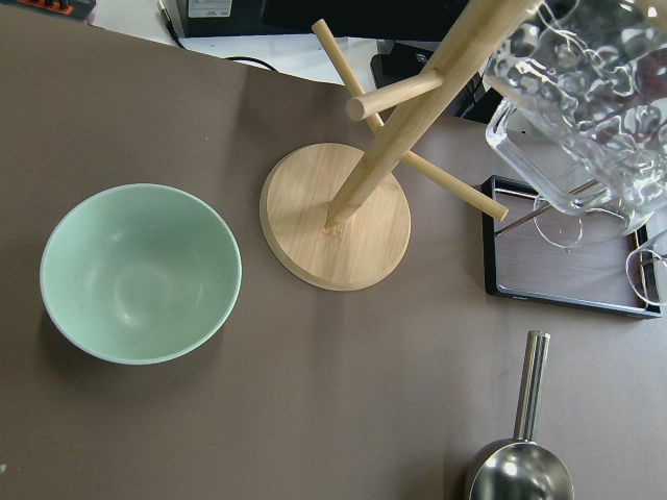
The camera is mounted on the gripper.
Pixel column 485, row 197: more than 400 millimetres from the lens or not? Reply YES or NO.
NO.

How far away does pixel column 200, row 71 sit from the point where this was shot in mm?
474

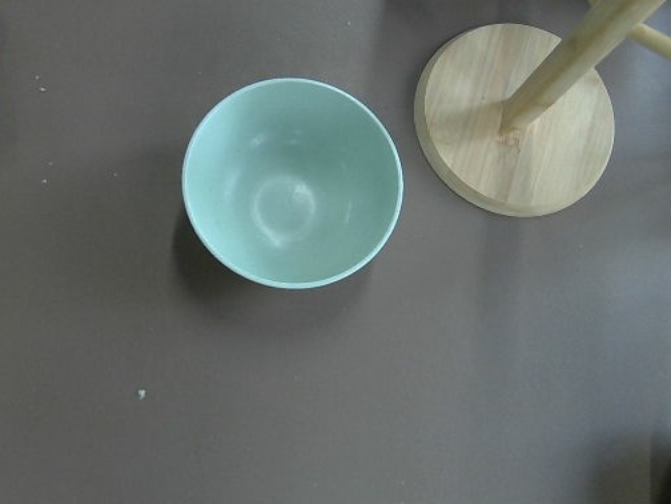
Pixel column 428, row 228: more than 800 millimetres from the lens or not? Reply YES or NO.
NO.

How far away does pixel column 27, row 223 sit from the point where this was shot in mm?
399

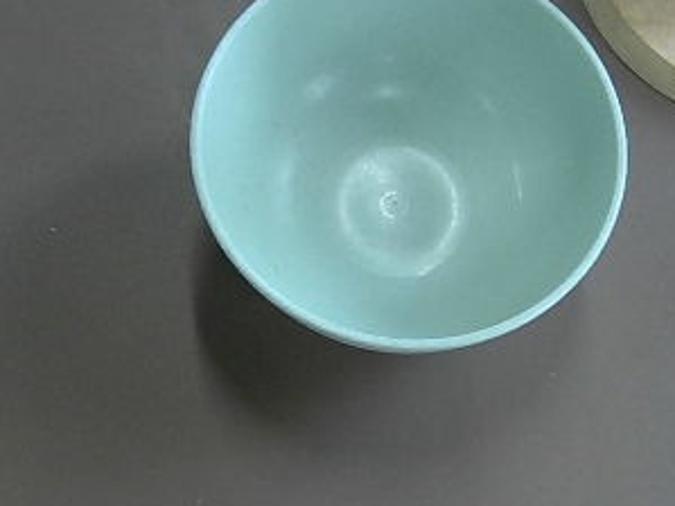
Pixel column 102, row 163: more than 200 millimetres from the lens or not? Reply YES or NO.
YES.

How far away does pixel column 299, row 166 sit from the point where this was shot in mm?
358

